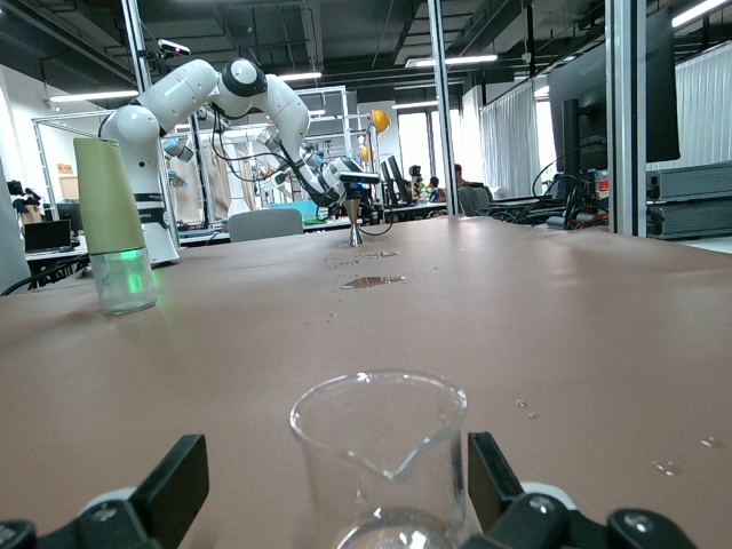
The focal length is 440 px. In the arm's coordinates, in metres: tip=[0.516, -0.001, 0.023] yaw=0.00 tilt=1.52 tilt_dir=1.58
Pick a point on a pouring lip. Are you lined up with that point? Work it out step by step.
Pouring lip: at (380, 450)
Going straight down, the gripper lands at: (348, 514)
Offset right in the picture: about 0.013 m
Offset up in the picture: about 0.044 m
Picture right, in the arm's axes = (cos(yaw), sin(yaw)) = (cos(0.00), sin(0.00)) = (1.000, 0.000)
Picture up, in the arm's axes = (-sin(yaw), cos(yaw)) = (0.000, 1.000)
Move = offset right * picture right + offset up * picture up = 0.013 * (1.000, 0.000) + 0.044 * (0.000, 1.000) = (0.013, 0.044) m
New position = tip + move = (0.516, -0.001) + (0.013, 0.044) = (0.529, 0.043) m
Length of the move = sqrt(0.013^2 + 0.044^2) = 0.046 m
Lined up (within 0.02 m)? 0.046 >= 0.02, so no
